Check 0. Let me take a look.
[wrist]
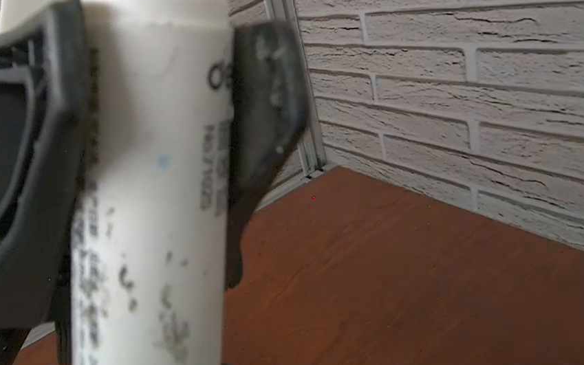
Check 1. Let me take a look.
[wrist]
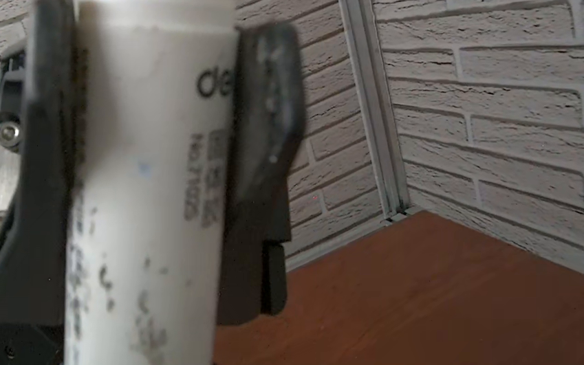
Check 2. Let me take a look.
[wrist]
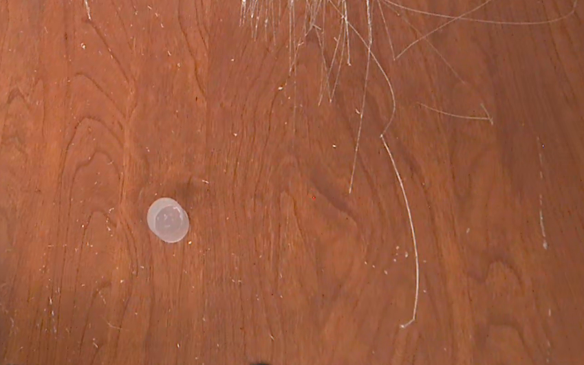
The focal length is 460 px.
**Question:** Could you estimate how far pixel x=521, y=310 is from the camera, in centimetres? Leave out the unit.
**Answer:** 33.6

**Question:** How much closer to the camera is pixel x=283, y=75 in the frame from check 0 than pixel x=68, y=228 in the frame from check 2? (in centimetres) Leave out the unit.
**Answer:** 26.3

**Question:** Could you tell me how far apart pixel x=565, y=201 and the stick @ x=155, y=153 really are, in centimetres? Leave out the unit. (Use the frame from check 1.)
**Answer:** 72.8

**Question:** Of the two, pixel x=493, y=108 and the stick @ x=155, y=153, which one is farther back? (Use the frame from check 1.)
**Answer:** pixel x=493, y=108

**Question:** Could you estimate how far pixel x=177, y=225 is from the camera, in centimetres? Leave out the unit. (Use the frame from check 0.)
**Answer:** 6.3

